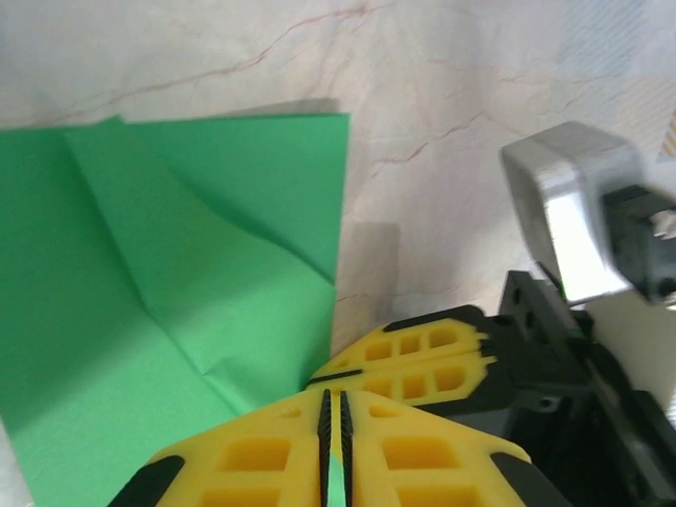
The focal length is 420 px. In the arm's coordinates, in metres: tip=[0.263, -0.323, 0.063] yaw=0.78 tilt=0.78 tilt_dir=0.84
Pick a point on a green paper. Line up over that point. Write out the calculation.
Green paper: pixel (191, 275)
Going straight down, the gripper lands at: (231, 335)
Gap right in the picture ~ -0.009 m
Gap up in the picture ~ 0.023 m
Picture right, in the arm's axes = (cos(yaw), sin(yaw)) = (cos(0.78), sin(0.78)) = (0.711, 0.703)
Picture up, in the arm's axes = (-sin(yaw), cos(yaw)) = (-0.703, 0.711)
Move = gap right * picture right + gap up * picture up = -0.009 * (0.711, 0.703) + 0.023 * (-0.703, 0.711) = (-0.023, 0.010) m
New position = tip + move = (0.263, -0.323) + (-0.023, 0.010) = (0.240, -0.313) m
Length of the move = sqrt((-0.023)**2 + 0.010**2) = 0.025 m
Already lined up (within 0.02 m)? 0.025 >= 0.02, so no
